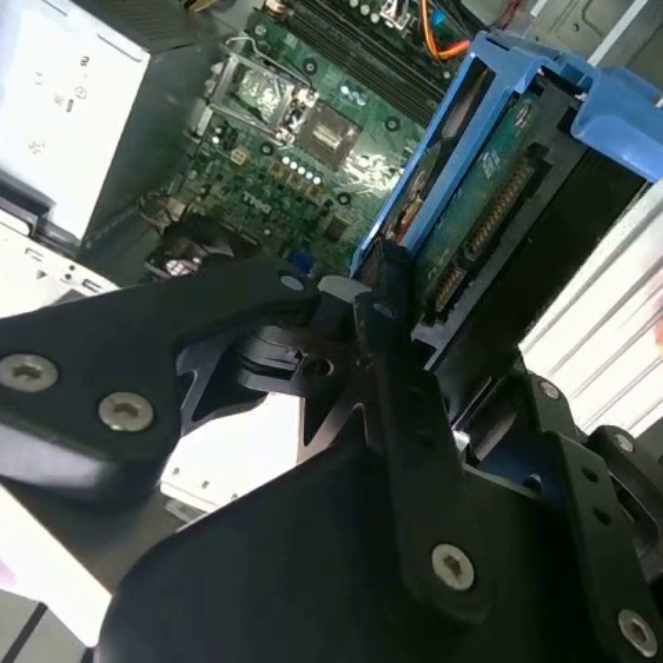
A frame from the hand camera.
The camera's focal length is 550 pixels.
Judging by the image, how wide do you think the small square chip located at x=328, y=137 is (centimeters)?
4.0 cm
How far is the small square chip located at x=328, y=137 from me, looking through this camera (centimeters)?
44.2 cm
